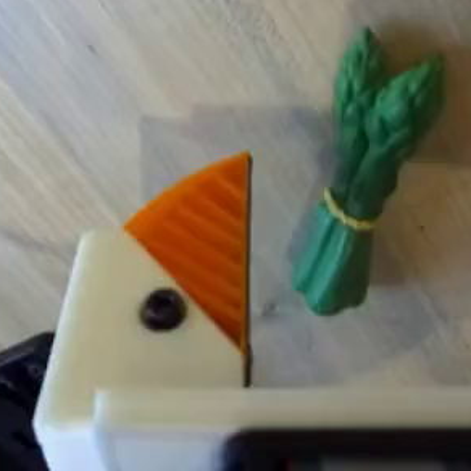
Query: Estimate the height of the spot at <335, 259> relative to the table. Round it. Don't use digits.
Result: two centimetres
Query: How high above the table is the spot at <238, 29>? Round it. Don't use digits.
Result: zero centimetres
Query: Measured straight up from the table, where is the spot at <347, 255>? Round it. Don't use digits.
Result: two centimetres
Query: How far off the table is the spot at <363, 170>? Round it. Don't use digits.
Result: two centimetres
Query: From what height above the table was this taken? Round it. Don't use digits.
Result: nineteen centimetres
